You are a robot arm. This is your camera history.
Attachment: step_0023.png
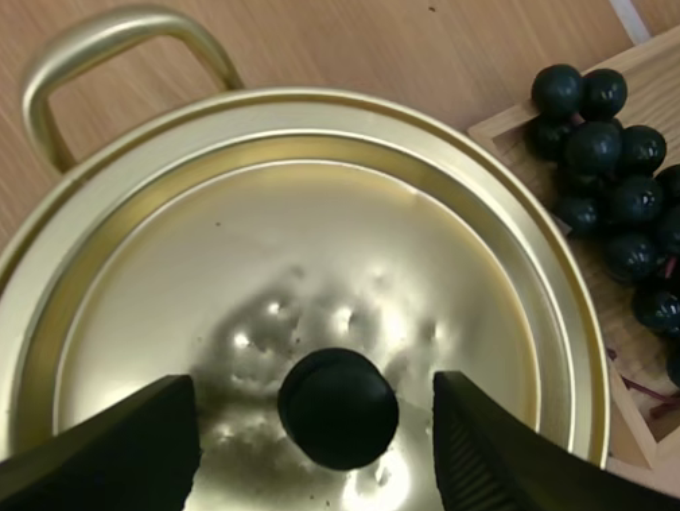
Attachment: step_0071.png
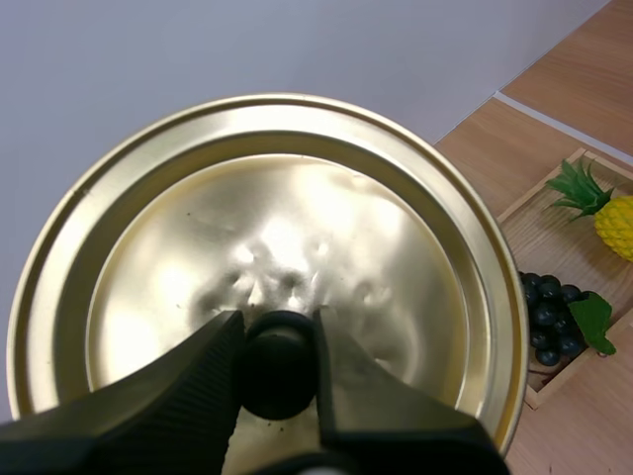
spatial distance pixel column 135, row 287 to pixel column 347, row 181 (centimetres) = 10.2
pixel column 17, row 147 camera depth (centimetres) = 25.1
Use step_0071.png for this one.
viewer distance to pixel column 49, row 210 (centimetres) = 29.0
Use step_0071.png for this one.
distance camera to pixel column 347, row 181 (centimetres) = 17.3
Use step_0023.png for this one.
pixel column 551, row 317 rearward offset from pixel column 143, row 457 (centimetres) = 6.0
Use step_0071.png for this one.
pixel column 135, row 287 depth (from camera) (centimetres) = 16.1
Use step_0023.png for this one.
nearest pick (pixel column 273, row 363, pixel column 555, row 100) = pixel column 273, row 363
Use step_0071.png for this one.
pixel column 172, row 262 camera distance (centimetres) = 16.4
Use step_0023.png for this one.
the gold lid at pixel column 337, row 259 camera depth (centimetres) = 14.6
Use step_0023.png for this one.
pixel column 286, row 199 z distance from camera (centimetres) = 14.7
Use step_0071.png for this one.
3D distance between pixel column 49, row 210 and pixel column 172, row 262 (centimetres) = 19.4
